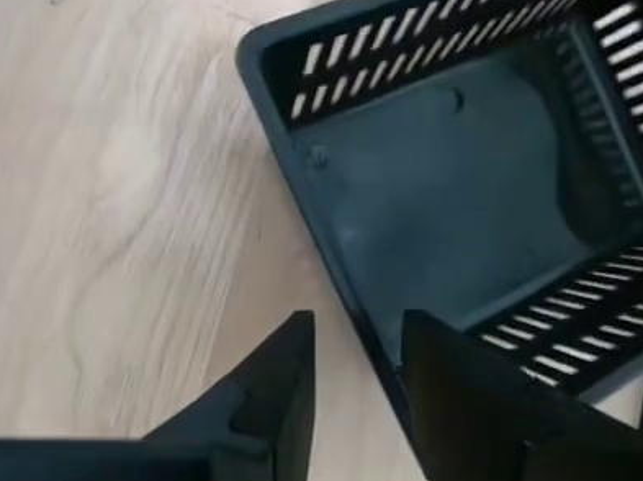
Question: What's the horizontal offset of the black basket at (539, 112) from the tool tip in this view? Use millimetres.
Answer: right by 73

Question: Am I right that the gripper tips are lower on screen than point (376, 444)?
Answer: no

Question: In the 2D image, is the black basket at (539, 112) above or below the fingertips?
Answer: above

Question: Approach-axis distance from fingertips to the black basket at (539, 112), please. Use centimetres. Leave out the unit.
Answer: 9.3

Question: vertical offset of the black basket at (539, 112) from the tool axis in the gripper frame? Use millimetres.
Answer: up by 33

